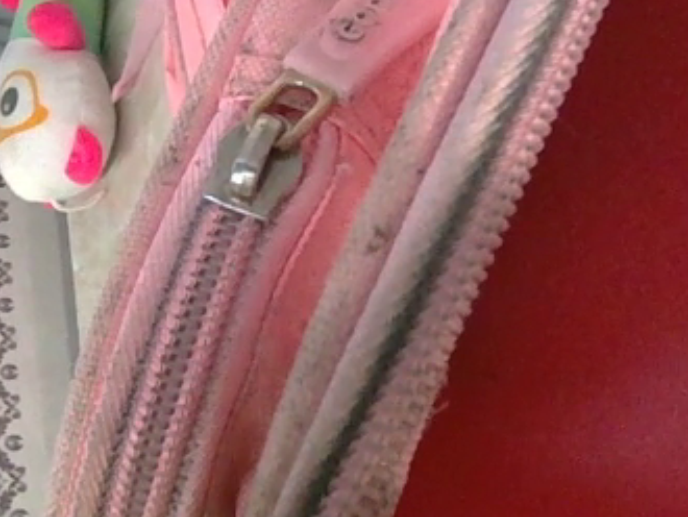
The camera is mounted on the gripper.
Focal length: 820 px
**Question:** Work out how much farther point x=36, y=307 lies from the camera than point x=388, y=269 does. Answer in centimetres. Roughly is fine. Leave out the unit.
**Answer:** 62

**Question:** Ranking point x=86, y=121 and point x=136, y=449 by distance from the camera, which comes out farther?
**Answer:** point x=86, y=121

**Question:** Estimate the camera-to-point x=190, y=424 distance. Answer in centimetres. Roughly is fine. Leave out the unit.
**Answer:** 9

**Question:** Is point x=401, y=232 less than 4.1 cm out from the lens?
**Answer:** nope

